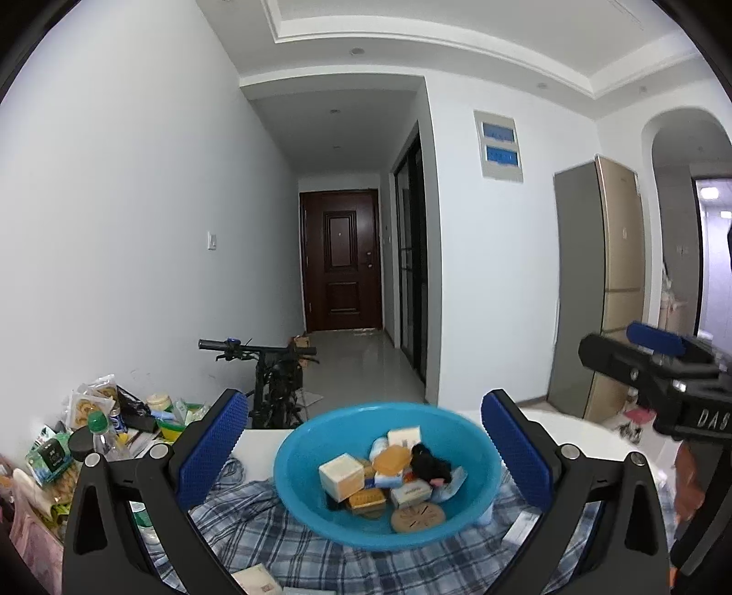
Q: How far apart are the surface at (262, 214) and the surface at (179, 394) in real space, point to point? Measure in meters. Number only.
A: 1.740
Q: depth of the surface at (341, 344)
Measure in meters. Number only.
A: 3.761
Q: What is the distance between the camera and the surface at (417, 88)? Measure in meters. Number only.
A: 1.561
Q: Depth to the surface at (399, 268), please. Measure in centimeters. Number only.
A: 339.6
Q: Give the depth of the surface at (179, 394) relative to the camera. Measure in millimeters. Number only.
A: 906
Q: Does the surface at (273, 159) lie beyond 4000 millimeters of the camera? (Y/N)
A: N
